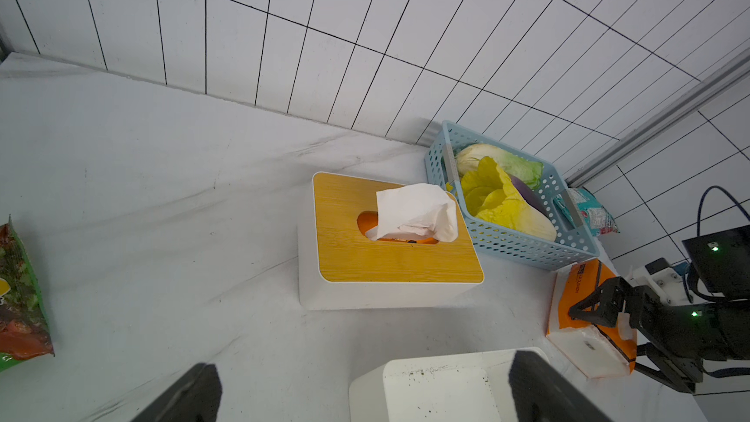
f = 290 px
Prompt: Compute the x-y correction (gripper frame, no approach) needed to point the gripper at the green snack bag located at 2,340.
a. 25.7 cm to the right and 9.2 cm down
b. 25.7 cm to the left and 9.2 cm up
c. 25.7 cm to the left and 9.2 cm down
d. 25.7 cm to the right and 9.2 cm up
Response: c.

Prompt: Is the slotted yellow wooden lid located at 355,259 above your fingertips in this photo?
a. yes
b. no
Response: a.

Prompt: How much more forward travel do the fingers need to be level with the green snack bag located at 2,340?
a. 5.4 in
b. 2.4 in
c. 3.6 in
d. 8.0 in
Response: c.

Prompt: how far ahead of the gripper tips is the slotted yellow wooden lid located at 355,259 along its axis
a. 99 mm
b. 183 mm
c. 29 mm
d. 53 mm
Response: b.

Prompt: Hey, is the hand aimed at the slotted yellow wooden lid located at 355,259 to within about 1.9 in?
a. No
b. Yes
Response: a.

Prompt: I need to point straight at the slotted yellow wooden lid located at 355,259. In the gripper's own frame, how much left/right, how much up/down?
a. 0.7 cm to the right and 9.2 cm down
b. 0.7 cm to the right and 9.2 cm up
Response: a.

